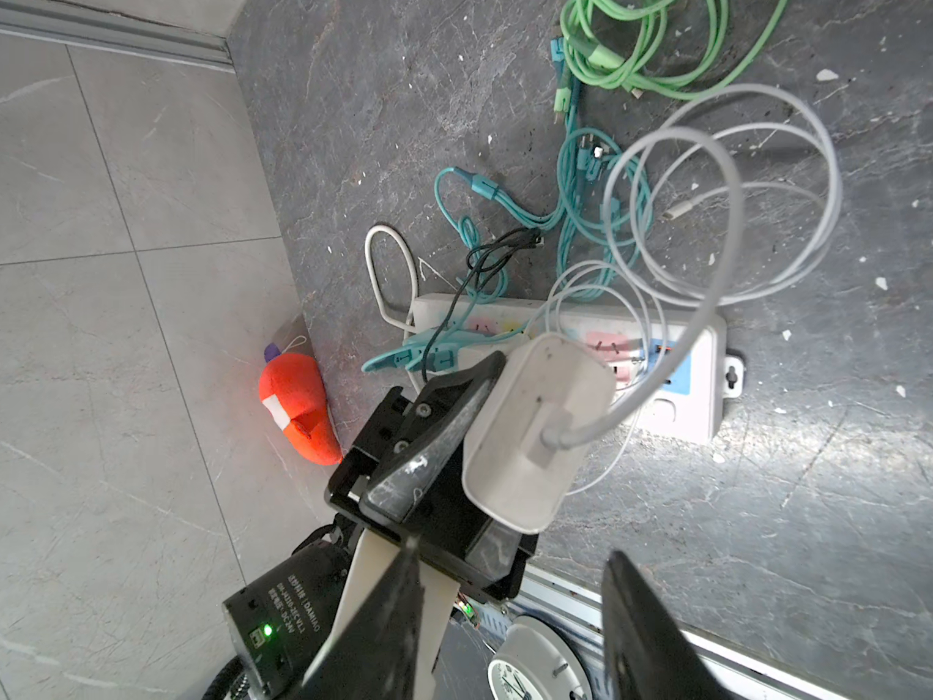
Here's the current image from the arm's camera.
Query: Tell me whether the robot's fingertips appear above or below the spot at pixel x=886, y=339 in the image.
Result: below
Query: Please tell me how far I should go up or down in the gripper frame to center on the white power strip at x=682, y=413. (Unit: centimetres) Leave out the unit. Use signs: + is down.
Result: 8.1
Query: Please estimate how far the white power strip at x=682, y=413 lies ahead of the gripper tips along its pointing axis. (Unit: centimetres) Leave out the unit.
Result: 16.0
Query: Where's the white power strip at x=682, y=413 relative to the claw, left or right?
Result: right
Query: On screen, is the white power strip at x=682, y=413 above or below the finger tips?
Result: above
